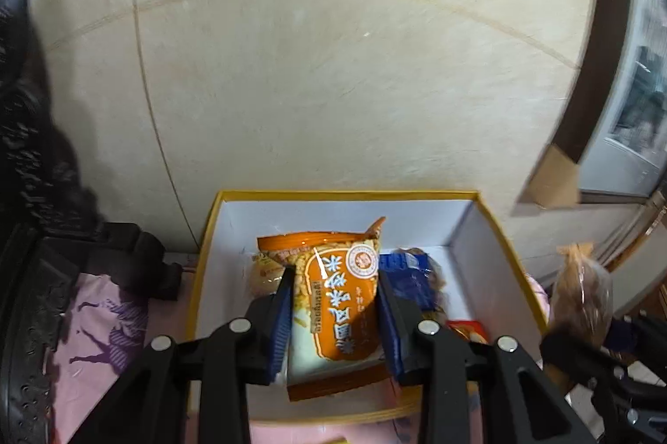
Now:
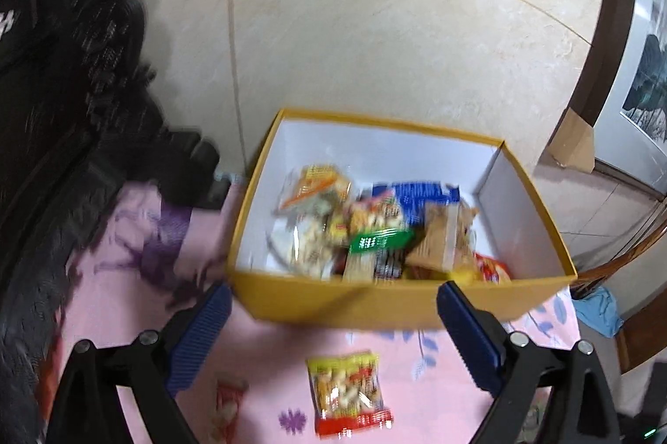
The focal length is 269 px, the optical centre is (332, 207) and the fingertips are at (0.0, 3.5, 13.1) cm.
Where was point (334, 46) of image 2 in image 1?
[269, 114]
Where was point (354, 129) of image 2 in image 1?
[303, 202]
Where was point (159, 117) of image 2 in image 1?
[94, 214]
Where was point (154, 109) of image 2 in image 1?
[86, 205]
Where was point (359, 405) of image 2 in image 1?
out of view
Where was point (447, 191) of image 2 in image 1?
[414, 261]
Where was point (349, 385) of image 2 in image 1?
out of view
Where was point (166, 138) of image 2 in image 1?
[105, 237]
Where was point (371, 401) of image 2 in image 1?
out of view
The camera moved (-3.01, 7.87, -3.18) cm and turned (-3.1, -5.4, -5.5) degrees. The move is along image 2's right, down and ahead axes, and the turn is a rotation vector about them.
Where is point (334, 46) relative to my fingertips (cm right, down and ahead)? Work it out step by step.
Match in image 1: (269, 114)
Lens distortion: too large to triangulate
Depth ≈ 26.3 cm
Right of the camera ≈ 0.2 cm
Down from the camera ≈ -18.0 cm
From the fingertips = (right, down, depth) − fingertips = (0.2, -18.0, 26.3) − (0.0, 3.5, 13.1) = (0.2, -21.5, 13.2) cm
Between the fingers? no
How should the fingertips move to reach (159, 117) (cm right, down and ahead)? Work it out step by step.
Match in image 1: (94, 214)
Lens distortion: too large to triangulate
Depth ≈ 24.9 cm
Right of the camera ≈ -19.7 cm
Down from the camera ≈ -10.3 cm
From the fingertips = (right, down, depth) − fingertips = (-19.7, -10.3, 24.9) − (0.0, 3.5, 13.1) = (-19.7, -13.8, 11.8) cm
Between the fingers? no
